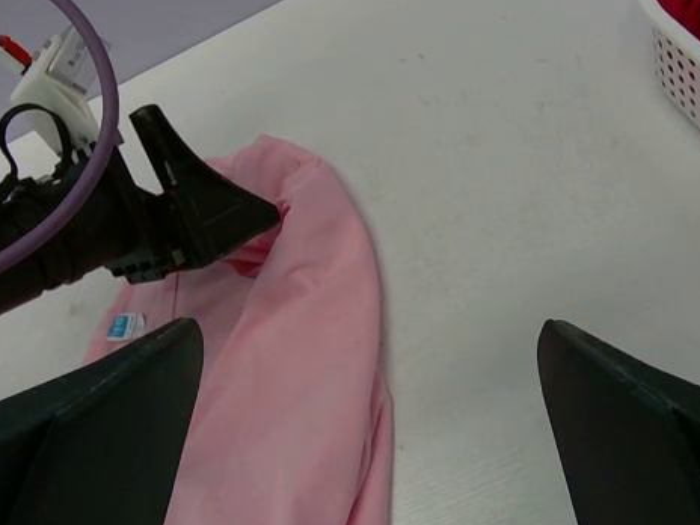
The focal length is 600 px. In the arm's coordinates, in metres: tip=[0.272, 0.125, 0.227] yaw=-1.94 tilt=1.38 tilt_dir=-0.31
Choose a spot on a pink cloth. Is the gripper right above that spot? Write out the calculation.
Pink cloth: at (276, 524)
Going straight down, the gripper lands at: (490, 467)
Offset right in the picture ≈ -0.131 m
Offset up in the picture ≈ -0.028 m
Picture right, in the arm's axes = (cos(yaw), sin(yaw)) = (cos(-1.94), sin(-1.94)) = (-0.361, -0.933)
Picture up, in the arm's axes = (-sin(yaw), cos(yaw)) = (0.933, -0.361)
Move = offset right × picture right + offset up × picture up = -0.131 × (-0.361, -0.933) + (-0.028) × (0.933, -0.361) = (0.021, 0.132) m
Goal = tip + move = (0.272, 0.125) + (0.021, 0.132) = (0.293, 0.257) m
Length of the move = √(0.021² + 0.132²) = 0.134 m
Lined up (within 0.02 m)? 0.134 ≥ 0.02, so no
